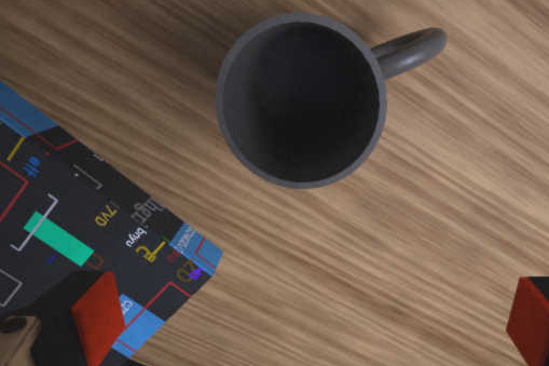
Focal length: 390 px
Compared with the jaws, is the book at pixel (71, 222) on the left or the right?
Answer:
left
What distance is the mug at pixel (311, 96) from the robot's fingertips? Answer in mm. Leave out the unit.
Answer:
167
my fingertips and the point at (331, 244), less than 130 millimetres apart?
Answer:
nope
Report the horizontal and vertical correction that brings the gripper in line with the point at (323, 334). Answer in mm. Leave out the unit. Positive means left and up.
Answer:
(-4, -159)
